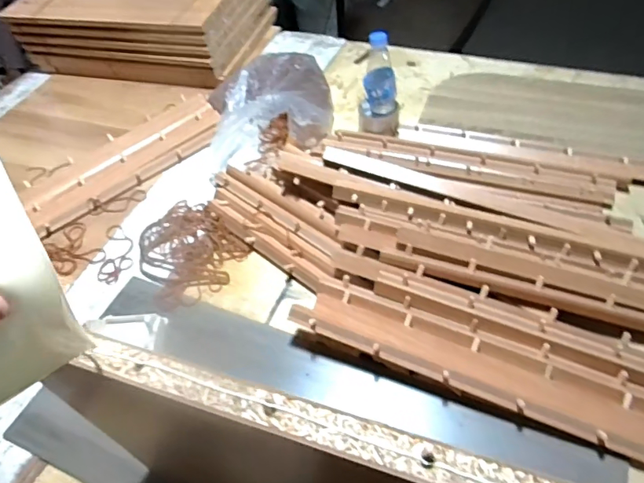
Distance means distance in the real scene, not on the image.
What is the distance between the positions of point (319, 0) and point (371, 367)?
7.747ft

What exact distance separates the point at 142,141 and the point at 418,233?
653 millimetres

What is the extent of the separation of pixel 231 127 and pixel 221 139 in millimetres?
33

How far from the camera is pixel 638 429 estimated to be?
58.3 cm

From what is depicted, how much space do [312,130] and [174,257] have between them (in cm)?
39.7

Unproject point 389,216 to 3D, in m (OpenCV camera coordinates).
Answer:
(0.112, -0.041, 0.777)

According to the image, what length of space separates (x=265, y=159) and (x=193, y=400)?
740 mm

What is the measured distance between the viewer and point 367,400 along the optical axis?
0.663m

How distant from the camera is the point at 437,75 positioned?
1150mm

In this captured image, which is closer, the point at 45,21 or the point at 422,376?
the point at 422,376

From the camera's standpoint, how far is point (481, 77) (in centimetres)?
106.7

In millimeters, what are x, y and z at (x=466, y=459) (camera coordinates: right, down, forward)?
(79, 120, 258)

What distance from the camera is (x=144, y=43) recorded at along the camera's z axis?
3.828 feet

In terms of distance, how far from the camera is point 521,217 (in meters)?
0.792

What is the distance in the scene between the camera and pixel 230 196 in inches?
35.46

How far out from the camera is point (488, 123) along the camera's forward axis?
100.4 cm

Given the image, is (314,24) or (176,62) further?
(314,24)

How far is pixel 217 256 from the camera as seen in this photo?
0.830m

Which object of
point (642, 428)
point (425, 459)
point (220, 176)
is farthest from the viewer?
point (220, 176)

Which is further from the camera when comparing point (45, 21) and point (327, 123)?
point (45, 21)

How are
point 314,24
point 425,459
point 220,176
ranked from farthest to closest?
point 314,24
point 220,176
point 425,459

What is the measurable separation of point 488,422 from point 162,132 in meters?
0.860

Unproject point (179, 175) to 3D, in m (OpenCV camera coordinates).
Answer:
(-0.294, -0.136, 0.976)
